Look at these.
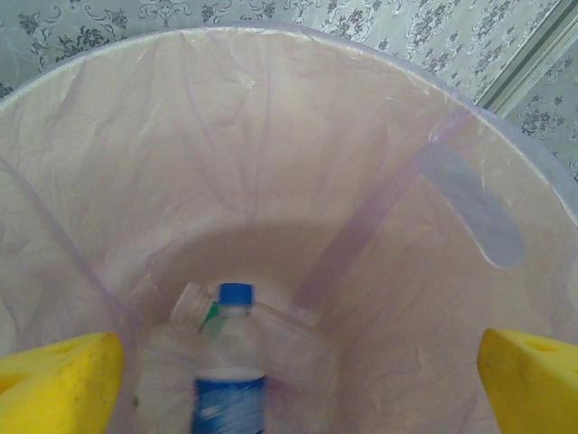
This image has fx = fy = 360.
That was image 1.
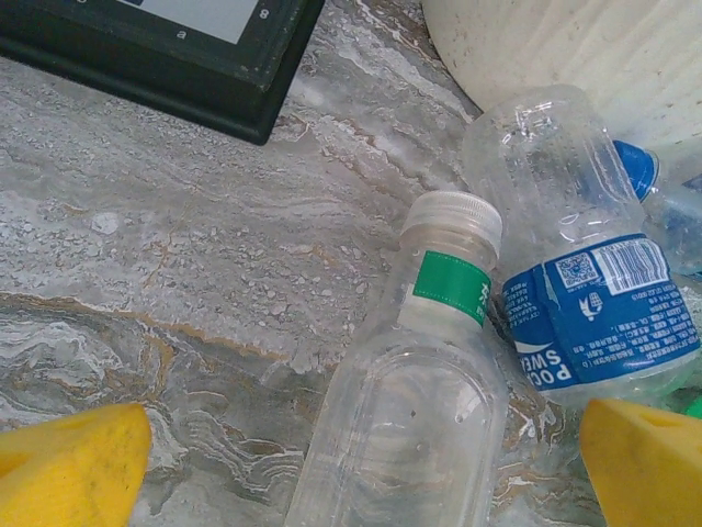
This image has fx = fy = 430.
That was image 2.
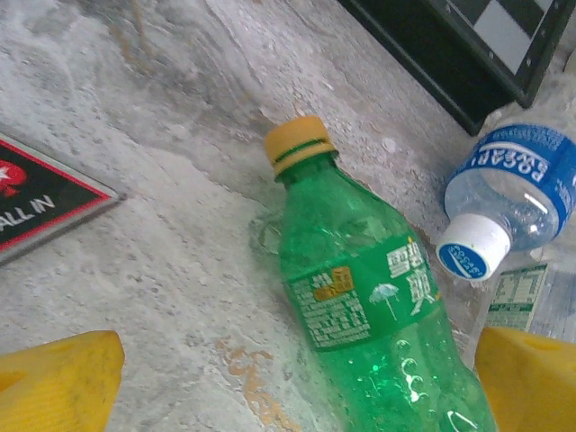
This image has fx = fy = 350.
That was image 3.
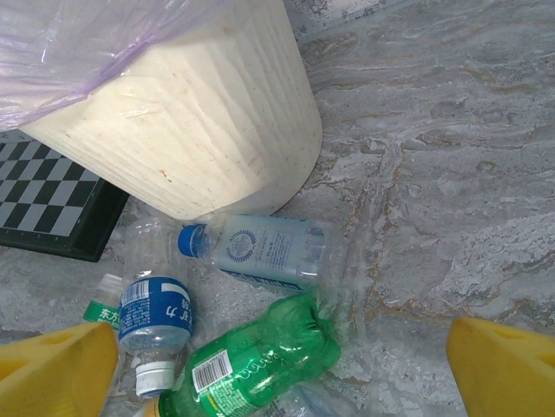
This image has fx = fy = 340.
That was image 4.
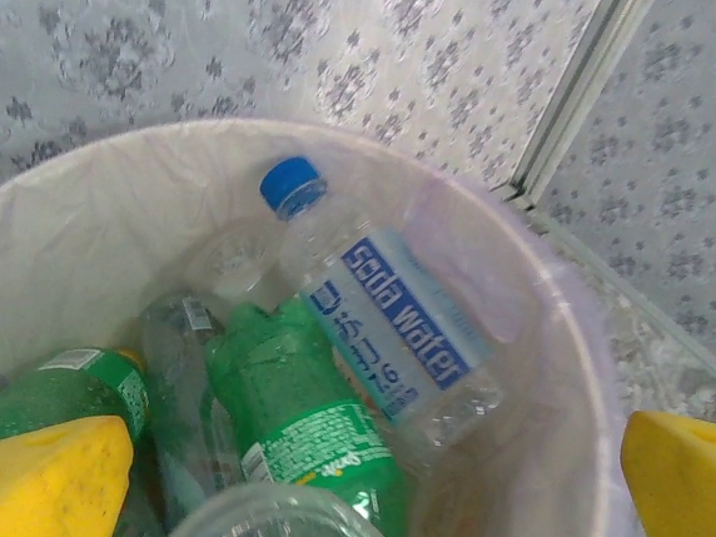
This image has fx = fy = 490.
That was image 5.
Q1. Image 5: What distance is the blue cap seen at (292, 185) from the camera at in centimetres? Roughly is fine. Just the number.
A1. 25

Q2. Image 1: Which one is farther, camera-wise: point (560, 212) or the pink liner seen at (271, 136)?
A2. pink liner seen at (271, 136)

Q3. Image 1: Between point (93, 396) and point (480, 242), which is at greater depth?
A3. point (480, 242)

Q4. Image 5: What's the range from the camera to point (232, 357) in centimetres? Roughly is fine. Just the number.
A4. 23

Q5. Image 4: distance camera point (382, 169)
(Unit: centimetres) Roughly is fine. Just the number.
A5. 33

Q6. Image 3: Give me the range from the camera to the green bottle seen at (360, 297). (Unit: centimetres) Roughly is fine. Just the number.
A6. 13

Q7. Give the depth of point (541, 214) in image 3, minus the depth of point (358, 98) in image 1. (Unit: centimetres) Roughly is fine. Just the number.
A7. -4

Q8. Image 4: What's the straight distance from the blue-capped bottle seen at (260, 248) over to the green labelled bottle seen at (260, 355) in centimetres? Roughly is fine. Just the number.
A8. 8

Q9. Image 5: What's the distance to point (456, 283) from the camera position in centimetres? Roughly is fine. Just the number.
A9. 28

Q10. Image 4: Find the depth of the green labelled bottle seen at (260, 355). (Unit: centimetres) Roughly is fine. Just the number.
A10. 24

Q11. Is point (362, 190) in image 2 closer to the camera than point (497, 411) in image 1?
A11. Nope

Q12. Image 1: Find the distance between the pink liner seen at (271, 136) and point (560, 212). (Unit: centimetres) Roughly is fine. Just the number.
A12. 17

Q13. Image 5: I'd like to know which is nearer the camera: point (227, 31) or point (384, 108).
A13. point (227, 31)

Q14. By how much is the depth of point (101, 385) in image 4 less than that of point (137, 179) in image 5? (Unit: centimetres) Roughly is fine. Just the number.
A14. 15

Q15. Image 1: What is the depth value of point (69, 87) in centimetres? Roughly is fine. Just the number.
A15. 15

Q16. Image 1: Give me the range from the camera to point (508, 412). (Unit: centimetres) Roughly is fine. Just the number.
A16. 8

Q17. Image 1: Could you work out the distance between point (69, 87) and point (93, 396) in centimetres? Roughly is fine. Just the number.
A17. 13

